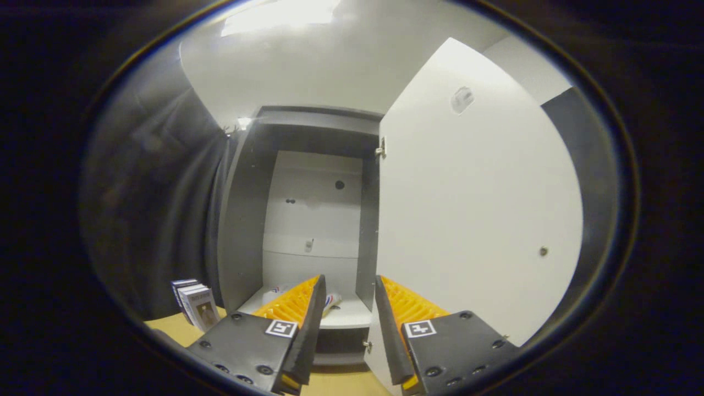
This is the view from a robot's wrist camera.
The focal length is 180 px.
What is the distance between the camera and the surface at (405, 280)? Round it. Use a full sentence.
The surface at (405, 280) has a depth from the camera of 26 cm.
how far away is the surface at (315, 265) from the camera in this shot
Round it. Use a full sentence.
The surface at (315, 265) appears at a camera distance of 58 cm.
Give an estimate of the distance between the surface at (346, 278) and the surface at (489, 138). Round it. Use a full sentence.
distance from the surface at (346, 278) to the surface at (489, 138) is roughly 62 cm
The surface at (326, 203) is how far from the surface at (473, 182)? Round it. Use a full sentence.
The surface at (326, 203) lies at a distance from the surface at (473, 182) of about 54 cm.
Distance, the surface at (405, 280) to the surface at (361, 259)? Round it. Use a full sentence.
Going straight from the surface at (405, 280) to the surface at (361, 259) covers 33 cm.
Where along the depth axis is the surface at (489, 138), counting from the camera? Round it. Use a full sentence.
The surface at (489, 138) is at a depth of 13 cm.
